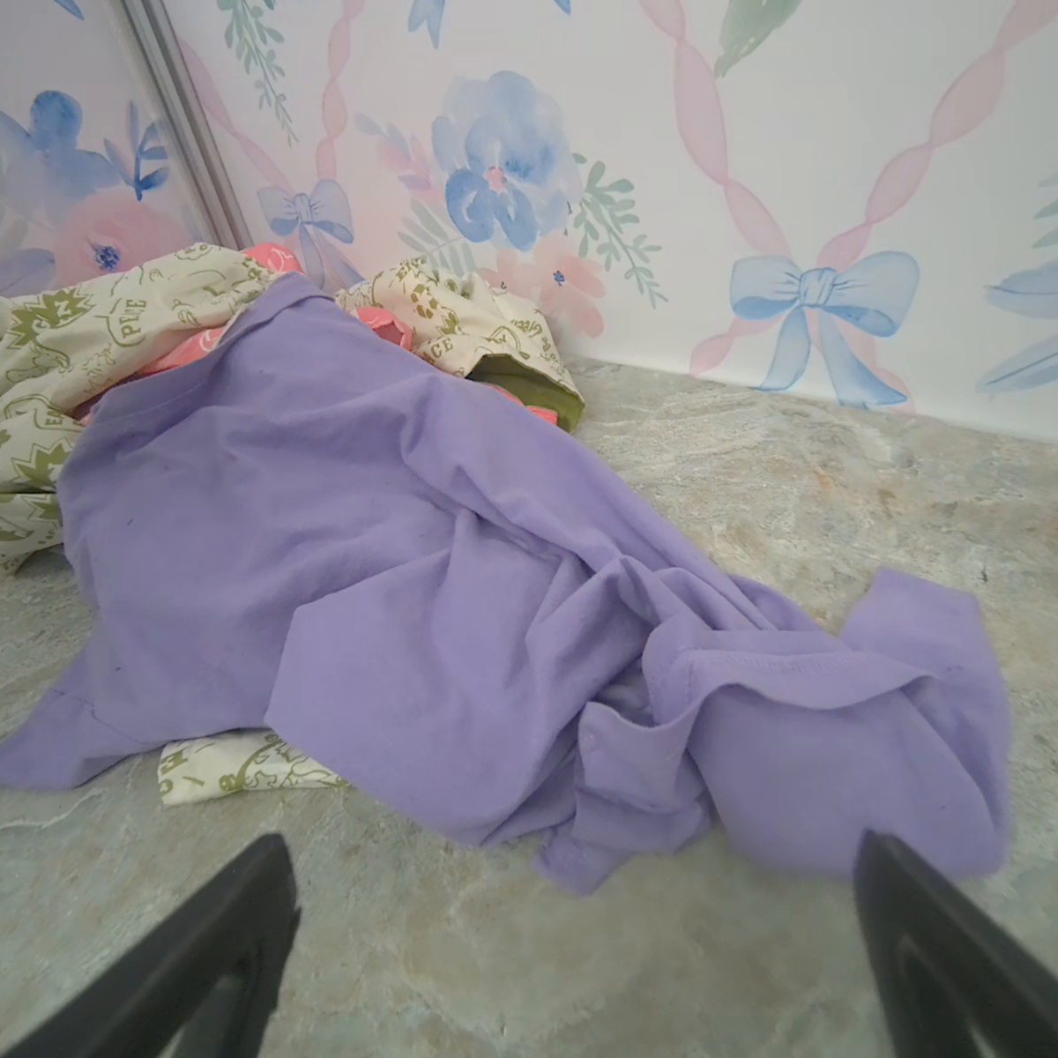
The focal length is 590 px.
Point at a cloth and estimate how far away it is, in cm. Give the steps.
Pixel: (371, 570)
Edge pixels: (66, 514), (1002, 690)
Span in pixels = √((1002 - 66)² + (690 - 514)²) = 952 px
True span ≈ 49.4 cm
Depth = focal length · true span / span in pixels = 590 · 49.4 / 952 = 30.6 cm
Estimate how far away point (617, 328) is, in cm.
58.8
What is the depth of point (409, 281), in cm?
53.7
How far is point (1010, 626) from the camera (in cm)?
32.6
